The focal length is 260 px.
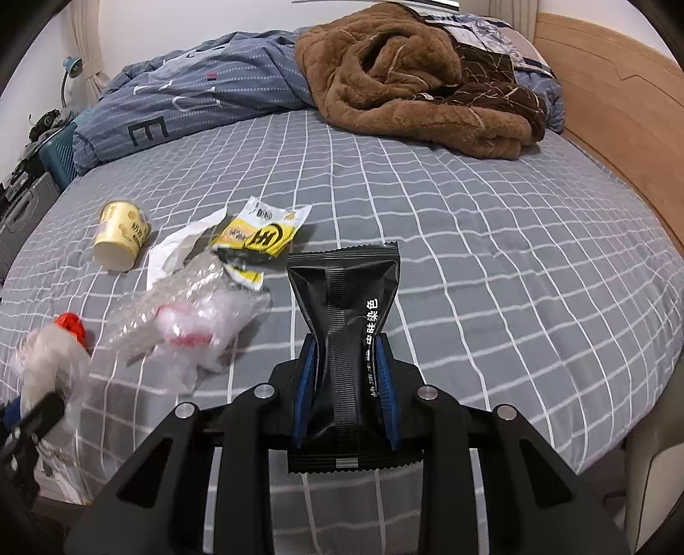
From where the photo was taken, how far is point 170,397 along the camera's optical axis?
0.528ft

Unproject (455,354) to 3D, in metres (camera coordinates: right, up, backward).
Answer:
(0.088, -0.062, -0.197)

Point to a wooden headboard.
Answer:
(606,98)

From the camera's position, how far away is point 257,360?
190 mm

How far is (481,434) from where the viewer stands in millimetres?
60

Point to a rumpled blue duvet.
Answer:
[192, 98]

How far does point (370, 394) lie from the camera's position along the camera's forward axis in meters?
0.103

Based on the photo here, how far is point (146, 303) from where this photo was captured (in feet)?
0.627

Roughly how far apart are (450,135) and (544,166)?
0.273m

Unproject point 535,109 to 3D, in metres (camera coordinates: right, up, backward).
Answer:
(0.434, 0.392, -0.398)

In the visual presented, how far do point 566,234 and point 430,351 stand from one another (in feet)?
0.967

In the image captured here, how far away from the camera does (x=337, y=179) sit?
0.365 metres

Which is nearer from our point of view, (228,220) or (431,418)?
(431,418)

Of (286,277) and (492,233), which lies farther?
(492,233)

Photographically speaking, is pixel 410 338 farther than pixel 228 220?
No

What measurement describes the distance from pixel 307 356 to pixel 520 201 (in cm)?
39.4

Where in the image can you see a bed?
[491,238]

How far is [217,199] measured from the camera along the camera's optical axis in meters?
0.342

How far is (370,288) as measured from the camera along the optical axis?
5.20 inches

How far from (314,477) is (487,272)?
0.814 ft

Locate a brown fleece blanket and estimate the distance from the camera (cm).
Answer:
(406, 86), 47.8 cm
